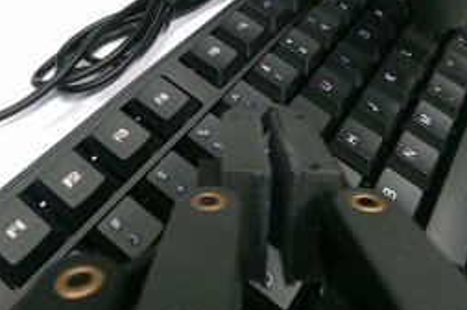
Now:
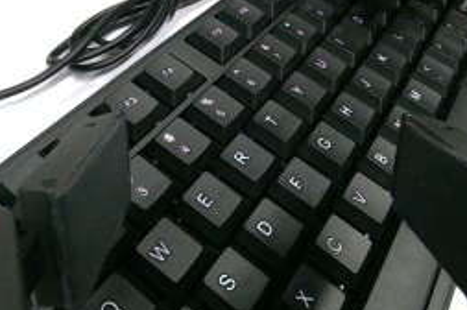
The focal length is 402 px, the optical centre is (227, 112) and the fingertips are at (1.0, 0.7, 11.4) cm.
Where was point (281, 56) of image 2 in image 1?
[283, 77]
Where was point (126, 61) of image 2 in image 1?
[117, 80]
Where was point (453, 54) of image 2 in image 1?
[464, 71]
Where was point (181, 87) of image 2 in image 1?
[175, 116]
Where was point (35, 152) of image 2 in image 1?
[16, 193]
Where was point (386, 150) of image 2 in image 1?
[395, 184]
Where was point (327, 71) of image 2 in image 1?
[332, 93]
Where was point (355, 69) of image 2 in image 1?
[361, 90]
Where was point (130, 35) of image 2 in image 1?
[122, 52]
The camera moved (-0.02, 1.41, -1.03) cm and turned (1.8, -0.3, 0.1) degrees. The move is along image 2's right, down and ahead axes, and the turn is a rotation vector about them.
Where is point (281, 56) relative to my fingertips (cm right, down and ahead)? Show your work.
Match in image 1: (283, 77)
Lens distortion: small
Without the rotation = (283, 77) rotated by (-1.8, 0.3, -0.1) degrees = (285, 90)
Parallax in y = 90 - 56 = 34 px
Pixels from centre = 90 - 112 = -22 px
Depth = (focal length * move down - pixels from centre * move ahead) / parallax = (402 * 1.41 - (-22) * (-1.03)) / 34 = (566.82 - 22.66) / 34 = 544.16 / 34 = 16.0 cm
Right of the camera = (x - centre x) * depth / focal length = (281 - 227) * 16.0 / 402 = 2.1 cm
Down from the camera = (y - centre y) * depth / focal length = (56 - 112) * 16.0 / 402 = -2.2 cm
Offset = (right, down, depth) - fingertips = (2.1, -2.2, 16.0) - (1.0, 0.7, 11.4) = (1.1, -2.9, 4.6) cm
Is that point where the fingertips would close? no
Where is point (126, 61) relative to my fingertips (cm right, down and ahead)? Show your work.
Match in image 1: (117, 80)
Lens distortion: small
Without the rotation = (117, 80) rotated by (-1.8, 0.3, -0.1) degrees = (119, 93)
Parallax in y = 93 - 61 = 32 px
Pixels from centre = 93 - 112 = -19 px
Depth = (focal length * move down - pixels from centre * move ahead) / parallax = (402 * 1.41 - (-19) * (-1.03)) / 32 = (566.82 - 19.57) / 32 = 547.25 / 32 = 17.1 cm
Right of the camera = (x - centre x) * depth / focal length = (126 - 227) * 17.1 / 402 = -4.3 cm
Down from the camera = (y - centre y) * depth / focal length = (61 - 112) * 17.1 / 402 = -2.2 cm
Offset = (right, down, depth) - fingertips = (-4.3, -2.2, 17.1) - (1.0, 0.7, 11.4) = (-5.3, -2.9, 5.7) cm
Is that point where the fingertips would close? no
